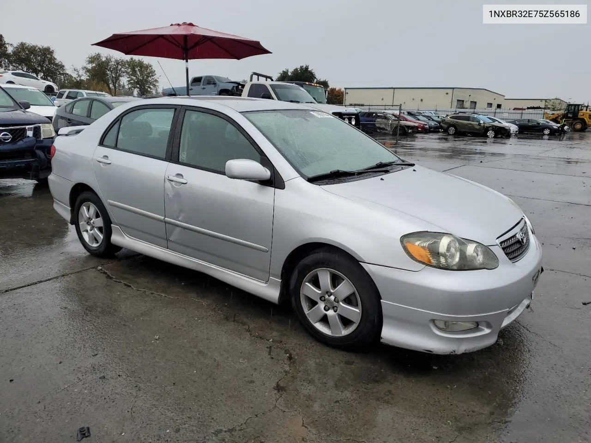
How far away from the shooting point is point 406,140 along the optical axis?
22906mm

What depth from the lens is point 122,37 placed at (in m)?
8.46

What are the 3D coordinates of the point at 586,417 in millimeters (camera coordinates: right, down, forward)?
(1540, 1038, 2398)

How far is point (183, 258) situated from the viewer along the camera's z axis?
12.2 feet

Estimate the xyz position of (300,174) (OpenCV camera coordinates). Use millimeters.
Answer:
(33, -322, 3080)

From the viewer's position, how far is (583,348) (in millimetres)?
3080

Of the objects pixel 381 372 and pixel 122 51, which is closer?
pixel 381 372

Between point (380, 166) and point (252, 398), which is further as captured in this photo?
point (380, 166)

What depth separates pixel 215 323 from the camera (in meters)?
3.32

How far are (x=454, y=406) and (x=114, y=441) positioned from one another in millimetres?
1778

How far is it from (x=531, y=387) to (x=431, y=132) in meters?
32.8

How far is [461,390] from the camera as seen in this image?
2.64 m

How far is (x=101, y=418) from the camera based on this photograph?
233cm

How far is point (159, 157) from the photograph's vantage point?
3.76 metres

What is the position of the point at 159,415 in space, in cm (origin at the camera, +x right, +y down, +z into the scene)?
(-71, 101, 237)

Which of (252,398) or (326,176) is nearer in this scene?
(252,398)

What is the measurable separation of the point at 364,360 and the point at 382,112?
25.5m

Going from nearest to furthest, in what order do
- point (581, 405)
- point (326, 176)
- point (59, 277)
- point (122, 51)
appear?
point (581, 405) → point (326, 176) → point (59, 277) → point (122, 51)

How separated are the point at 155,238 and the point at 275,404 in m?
1.98

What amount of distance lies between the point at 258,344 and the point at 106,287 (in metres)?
1.63

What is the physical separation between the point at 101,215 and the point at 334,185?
247cm

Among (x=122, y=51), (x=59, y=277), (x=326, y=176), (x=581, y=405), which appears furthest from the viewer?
(x=122, y=51)

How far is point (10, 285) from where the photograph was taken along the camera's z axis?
3.88 m
